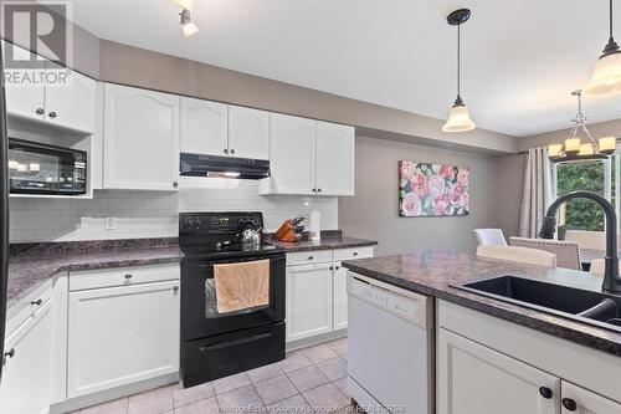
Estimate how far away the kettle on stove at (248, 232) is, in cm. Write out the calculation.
Endpoints: (235, 233), (263, 233)
Actual size ≈ 25.0 cm
Apparent size = 263 − 235 = 28 px
Focal length ≈ 310 px
Depth = focal length × actual size ÷ apparent size = 310 × 25.0 ÷ 28 = 276.8 cm
